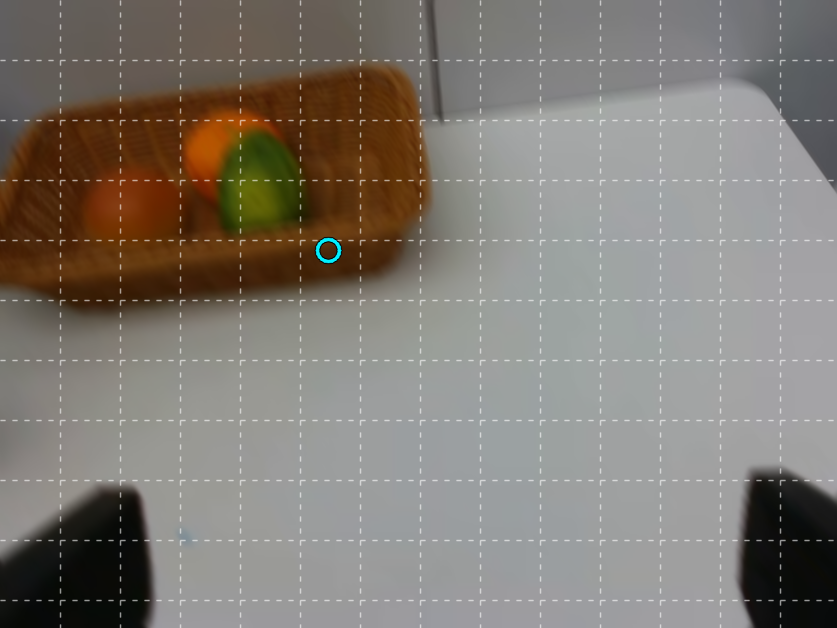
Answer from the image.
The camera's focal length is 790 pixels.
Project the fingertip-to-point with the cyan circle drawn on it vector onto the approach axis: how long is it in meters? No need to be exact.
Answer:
0.40m
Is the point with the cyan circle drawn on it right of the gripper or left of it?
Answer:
Left
